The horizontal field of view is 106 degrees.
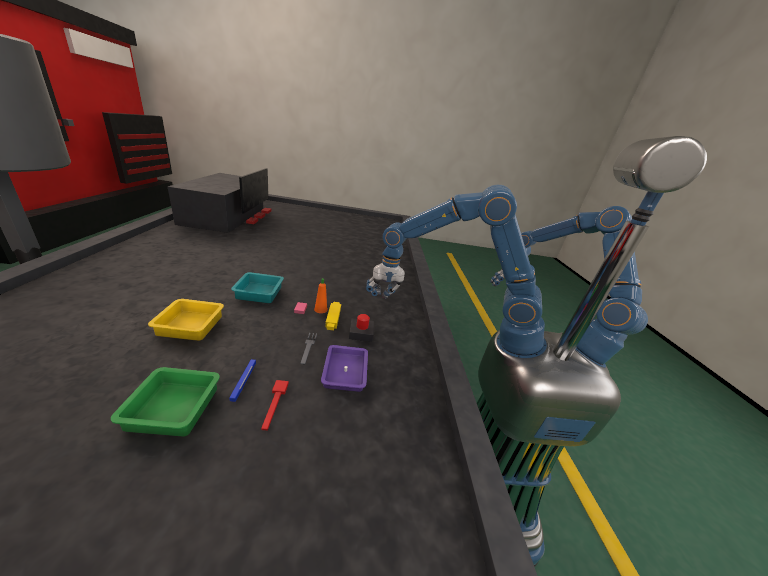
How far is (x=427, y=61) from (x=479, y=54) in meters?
0.71

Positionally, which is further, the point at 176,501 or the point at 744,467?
the point at 744,467

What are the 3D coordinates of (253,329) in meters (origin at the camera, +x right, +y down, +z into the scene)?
(-0.475, 0.151, 1.057)

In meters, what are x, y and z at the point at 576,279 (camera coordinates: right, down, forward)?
(3.012, -0.133, 4.541)

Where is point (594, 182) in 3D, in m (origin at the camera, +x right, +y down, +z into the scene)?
(3.418, -1.713, 4.713)

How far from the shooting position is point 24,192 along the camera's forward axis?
9.016ft

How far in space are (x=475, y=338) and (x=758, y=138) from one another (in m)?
3.29

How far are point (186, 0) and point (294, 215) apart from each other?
3.75 m

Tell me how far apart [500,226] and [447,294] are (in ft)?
8.70

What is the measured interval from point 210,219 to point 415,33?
388.3 cm

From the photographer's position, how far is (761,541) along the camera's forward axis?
1.51 m

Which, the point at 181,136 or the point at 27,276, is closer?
the point at 27,276

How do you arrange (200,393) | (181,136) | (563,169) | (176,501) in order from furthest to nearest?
(563,169) → (181,136) → (200,393) → (176,501)

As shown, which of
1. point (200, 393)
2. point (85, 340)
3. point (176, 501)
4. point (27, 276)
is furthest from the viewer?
point (27, 276)

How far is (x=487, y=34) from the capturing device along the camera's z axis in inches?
151.32

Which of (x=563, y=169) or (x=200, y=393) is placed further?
(x=563, y=169)

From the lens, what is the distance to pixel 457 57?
12.978ft

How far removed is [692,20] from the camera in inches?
137.87

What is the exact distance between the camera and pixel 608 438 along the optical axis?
1.94m

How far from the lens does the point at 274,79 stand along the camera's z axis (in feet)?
13.28

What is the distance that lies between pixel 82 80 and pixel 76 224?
5.120 feet

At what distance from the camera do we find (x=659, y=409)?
226.1cm

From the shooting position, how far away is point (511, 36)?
151.82 inches
